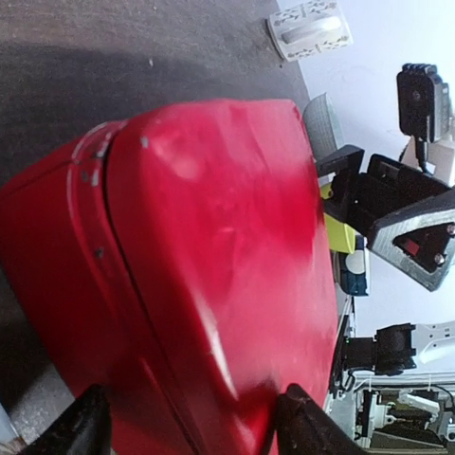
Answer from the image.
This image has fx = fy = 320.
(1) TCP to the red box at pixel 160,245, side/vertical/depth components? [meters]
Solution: left by 0.01m, up by 0.06m and back by 0.01m
